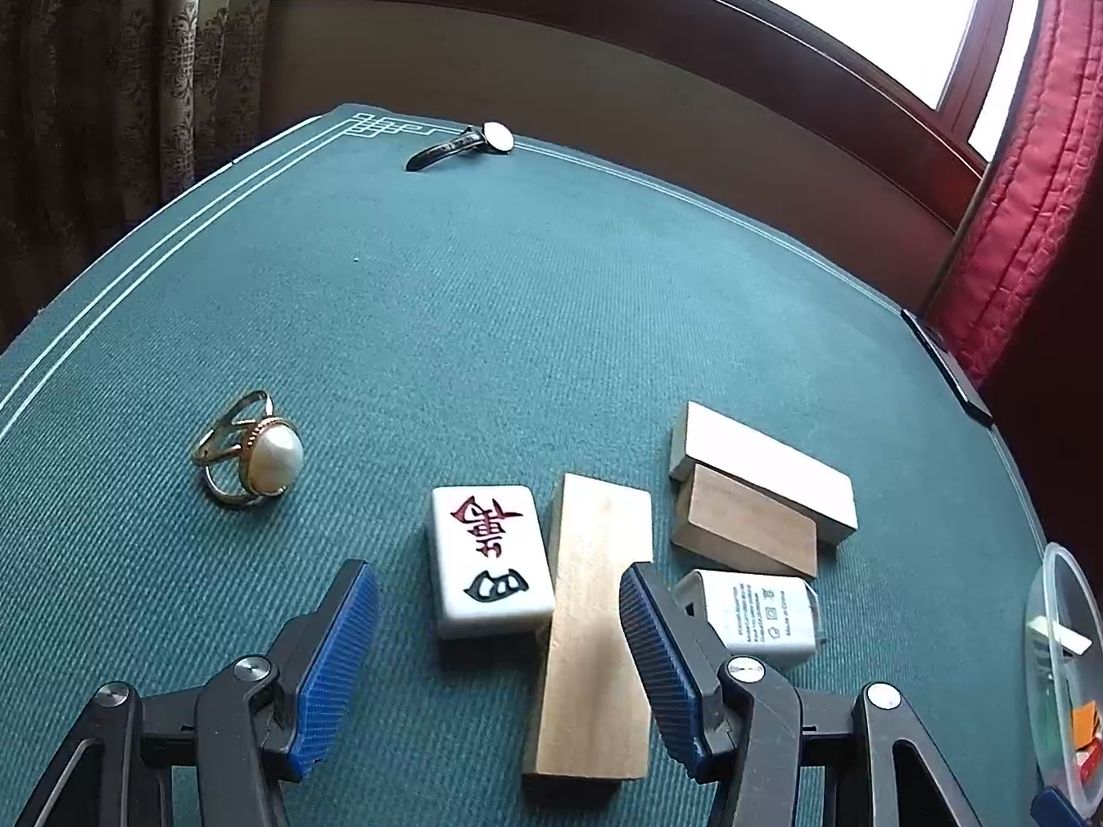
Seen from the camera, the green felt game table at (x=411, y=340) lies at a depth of 20.4 cm.
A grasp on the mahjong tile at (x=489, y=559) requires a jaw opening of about 2.9 cm.
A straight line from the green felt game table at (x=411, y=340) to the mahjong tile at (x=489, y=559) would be 11.1 cm long.
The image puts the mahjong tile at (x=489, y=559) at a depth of 12.6 cm.
